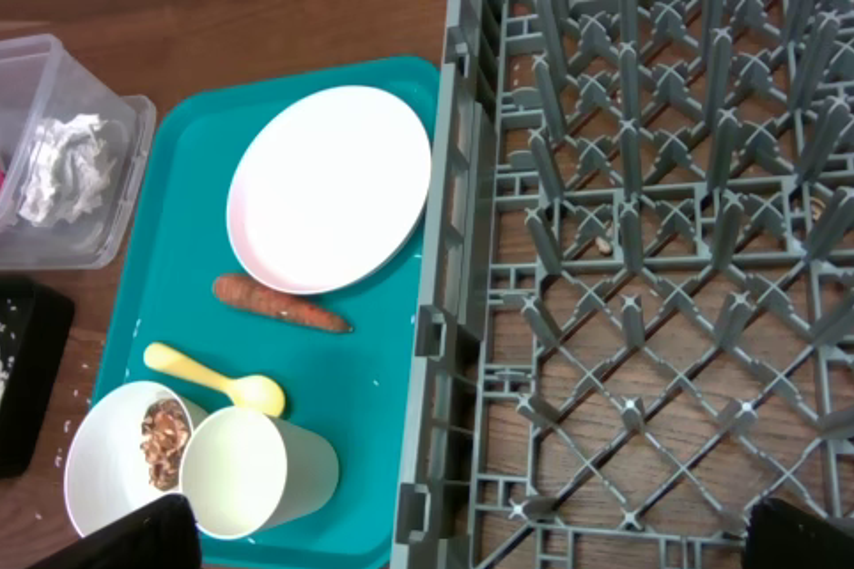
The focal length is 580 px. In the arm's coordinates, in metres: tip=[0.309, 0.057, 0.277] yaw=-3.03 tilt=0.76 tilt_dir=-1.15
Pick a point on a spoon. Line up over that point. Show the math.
Spoon: at (252, 390)
Going straight down, the gripper lands at: (598, 499)
Error right in the image ≈ -0.254 m
Error up in the image ≈ 0.077 m
Image right, in the arm's axes = (cos(yaw), sin(yaw)) = (cos(-3.03), sin(-3.03)) = (-0.994, -0.111)
Image up, in the arm's axes = (-sin(yaw), cos(yaw)) = (0.111, -0.994)
Move = error right × image right + error up × image up = -0.254 × (-0.994, -0.111) + 0.077 × (0.111, -0.994) = (0.261, -0.048) m
Target = tip + move = (0.309, 0.057) + (0.261, -0.048) = (0.570, 0.009) m
Distance to move = √(0.261² + (-0.048)²) = 0.265 m
Lined up before the move (within 0.02 m)? 0.265 ≥ 0.02, so no
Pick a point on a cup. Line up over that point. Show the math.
Cup: at (259, 468)
Going straight down, the gripper lands at: (598, 499)
Error right in the image ≈ -0.194 m
Error up in the image ≈ 0.017 m
Image right, in the arm's axes = (cos(yaw), sin(yaw)) = (cos(-3.03), sin(-3.03)) = (-0.994, -0.111)
Image up, in the arm's axes = (-sin(yaw), cos(yaw)) = (0.111, -0.994)
Move = error right × image right + error up × image up = -0.194 × (-0.994, -0.111) + 0.017 × (0.111, -0.994) = (0.195, 0.005) m
Target = tip + move = (0.309, 0.057) + (0.195, 0.005) = (0.504, 0.062) m
Distance to move = √(0.195² + 0.005²) = 0.195 m
Lined up before the move (within 0.02 m)? 0.195 ≥ 0.02, so no
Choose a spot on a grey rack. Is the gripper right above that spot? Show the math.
Grey rack: at (729, 176)
Going straight down, the gripper lands at: (598, 499)
Error right in the image ≈ 0.092 m
Error up in the image ≈ 0.192 m
Image right, in the arm's axes = (cos(yaw), sin(yaw)) = (cos(-3.03), sin(-3.03)) = (-0.994, -0.111)
Image up, in the arm's axes = (-sin(yaw), cos(yaw)) = (0.111, -0.994)
Move = error right × image right + error up × image up = 0.092 × (-0.994, -0.111) + 0.192 × (0.111, -0.994) = (-0.070, -0.201) m
Target = tip + move = (0.309, 0.057) + (-0.070, -0.201) = (0.239, -0.144) m
Distance to move = √((-0.070)² + (-0.201)²) = 0.213 m
Lined up (within 0.02 m)? 0.213 ≥ 0.02, so no
